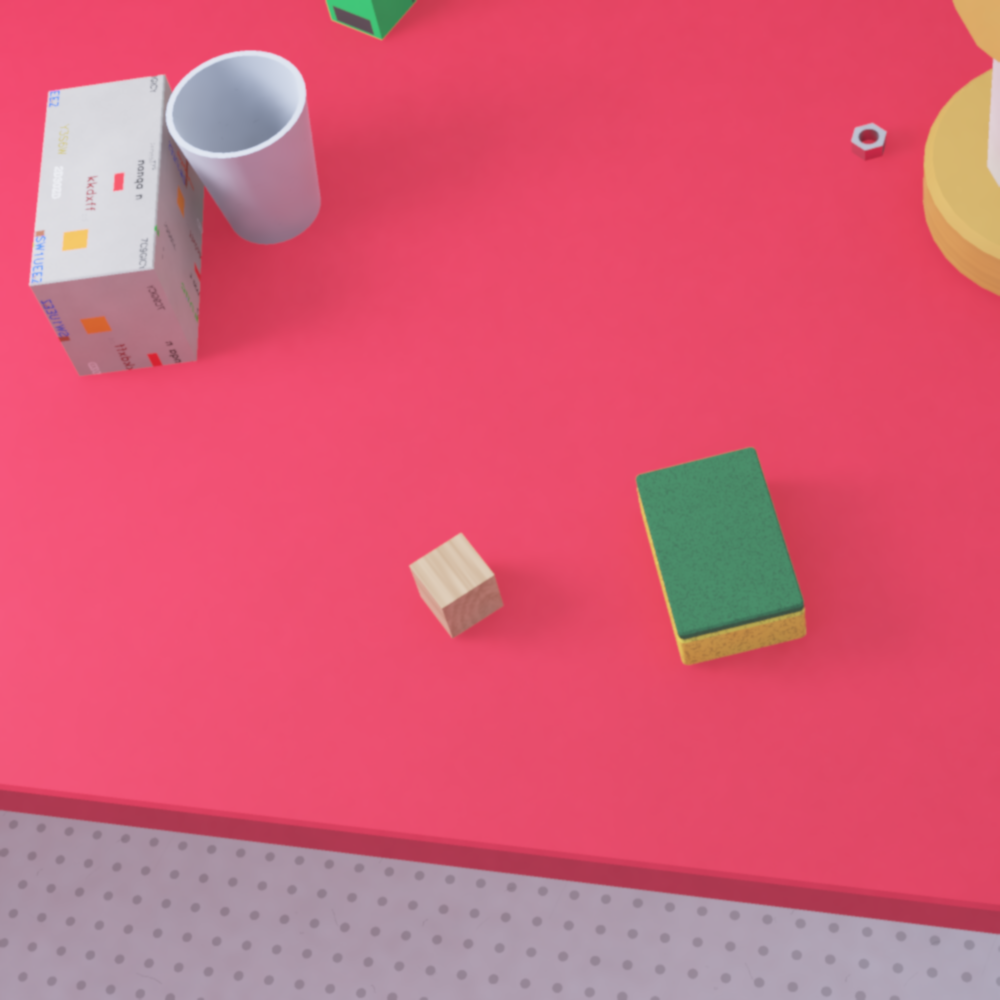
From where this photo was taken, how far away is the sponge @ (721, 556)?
92.1 centimeters or so.
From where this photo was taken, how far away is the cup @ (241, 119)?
109.4 centimeters or so.
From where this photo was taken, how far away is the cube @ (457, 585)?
93.7 centimeters or so.
